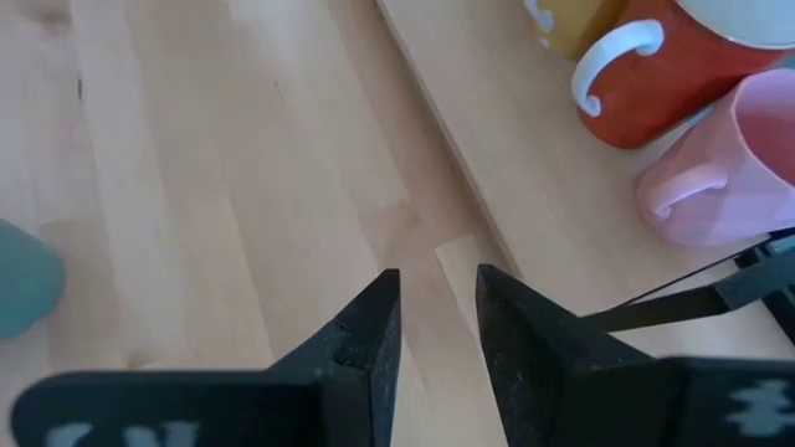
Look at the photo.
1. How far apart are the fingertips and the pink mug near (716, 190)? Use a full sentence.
From the fingertips, the distance to the pink mug near (716, 190) comes to 22 centimeters.
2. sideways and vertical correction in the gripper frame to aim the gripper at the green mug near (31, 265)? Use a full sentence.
The sideways and vertical offset from the gripper's axis to the green mug near (31, 265) is 25 centimeters to the left and 6 centimeters down.
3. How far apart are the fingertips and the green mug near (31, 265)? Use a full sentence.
From the fingertips, the distance to the green mug near (31, 265) comes to 29 centimeters.
